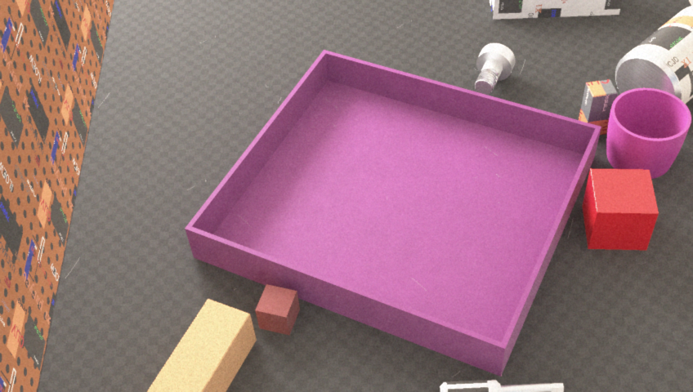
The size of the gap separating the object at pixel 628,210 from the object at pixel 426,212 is 7mm.
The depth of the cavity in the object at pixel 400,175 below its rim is 37mm.
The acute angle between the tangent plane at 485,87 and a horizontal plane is 89 deg.
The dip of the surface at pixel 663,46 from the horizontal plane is 5 deg.
